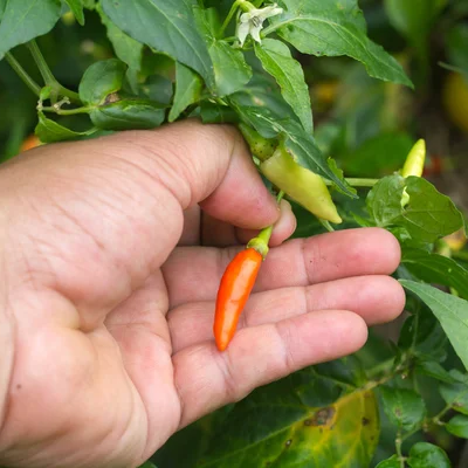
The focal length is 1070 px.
- How long is the green chili pepper at x=291, y=176 please in centimeters? Just the number.
= 4.5
- How wide is the green chili pepper at x=291, y=176, for grasping purposes in centimeters? Just the number.
= 1.0
- open gripper how much for the orange chili pepper at x=239, y=286 in centimeters? Just the number.
= 1.0
- Actual length of the orange chili pepper at x=239, y=286, please. Report lengths in centimeters. Just the number.
= 5.2
